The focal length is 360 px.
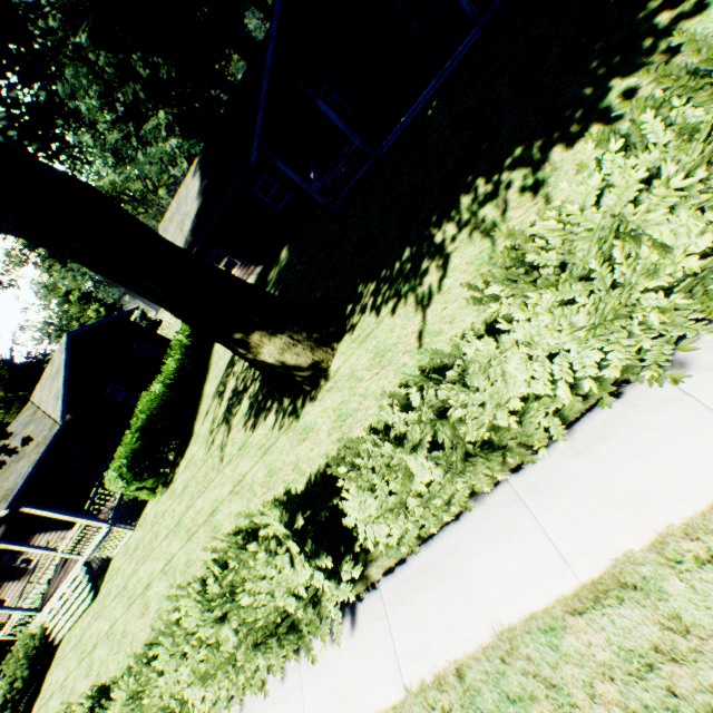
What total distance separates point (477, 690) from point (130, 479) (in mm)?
14432

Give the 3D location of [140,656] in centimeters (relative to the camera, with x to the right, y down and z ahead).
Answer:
(-401, 559, 663)

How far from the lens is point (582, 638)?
9.59 feet

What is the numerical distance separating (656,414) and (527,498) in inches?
56.5

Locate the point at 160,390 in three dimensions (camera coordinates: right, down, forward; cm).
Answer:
(-989, 172, 1803)

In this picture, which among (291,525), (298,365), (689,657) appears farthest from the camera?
(298,365)

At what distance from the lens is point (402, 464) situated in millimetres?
4426

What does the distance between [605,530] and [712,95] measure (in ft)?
13.0

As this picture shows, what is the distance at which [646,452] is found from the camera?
10.4 feet

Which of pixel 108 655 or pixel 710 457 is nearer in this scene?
pixel 710 457

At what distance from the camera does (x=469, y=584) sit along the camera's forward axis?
12.5ft

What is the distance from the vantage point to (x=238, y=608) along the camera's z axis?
4.89 metres

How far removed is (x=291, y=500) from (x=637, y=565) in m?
4.46

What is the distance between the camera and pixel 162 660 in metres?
6.11

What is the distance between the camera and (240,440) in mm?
11055

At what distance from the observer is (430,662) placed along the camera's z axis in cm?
374

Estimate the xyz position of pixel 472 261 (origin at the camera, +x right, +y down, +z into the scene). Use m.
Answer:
(2.10, -1.72, 6.45)

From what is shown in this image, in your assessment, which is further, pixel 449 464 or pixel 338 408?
pixel 338 408

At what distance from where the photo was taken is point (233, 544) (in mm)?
5816

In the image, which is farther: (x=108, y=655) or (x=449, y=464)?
(x=108, y=655)

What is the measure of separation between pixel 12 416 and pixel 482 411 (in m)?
38.9

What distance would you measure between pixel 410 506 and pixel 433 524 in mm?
346

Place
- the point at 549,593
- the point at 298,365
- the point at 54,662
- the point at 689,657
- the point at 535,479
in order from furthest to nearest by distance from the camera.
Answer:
the point at 54,662, the point at 298,365, the point at 535,479, the point at 549,593, the point at 689,657
